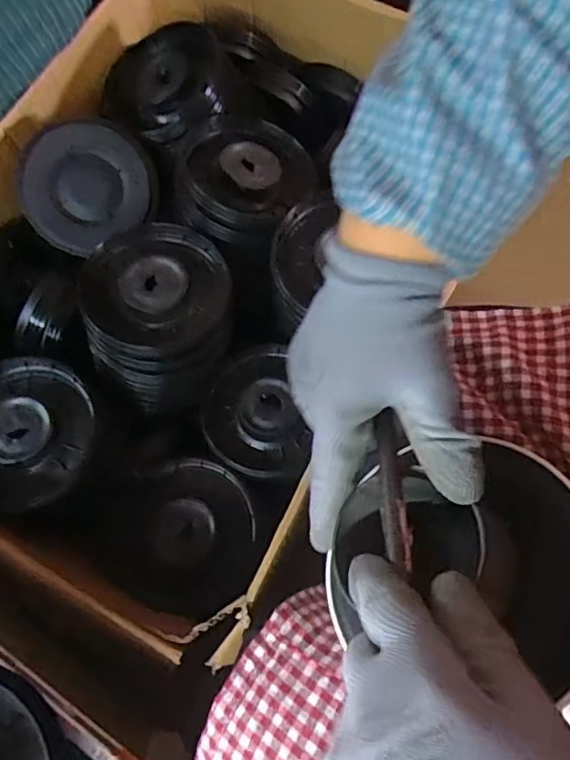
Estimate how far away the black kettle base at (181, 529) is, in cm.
52.5
